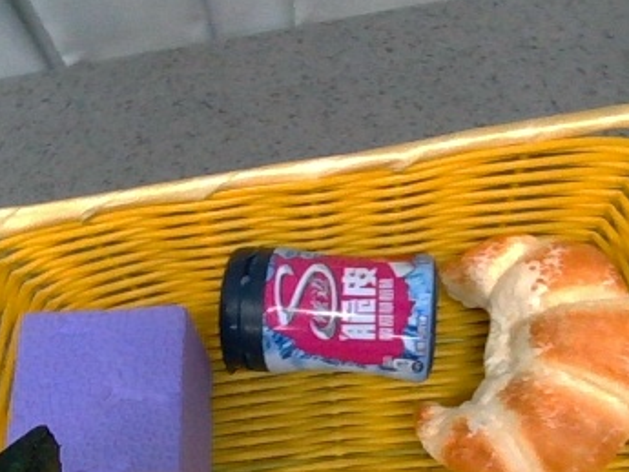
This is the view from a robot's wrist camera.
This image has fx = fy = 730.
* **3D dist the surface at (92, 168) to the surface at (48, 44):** 0.07 meters.
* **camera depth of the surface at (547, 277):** 0.26 meters.
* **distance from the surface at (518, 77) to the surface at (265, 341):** 0.20 meters.
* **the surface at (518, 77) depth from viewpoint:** 0.38 meters.
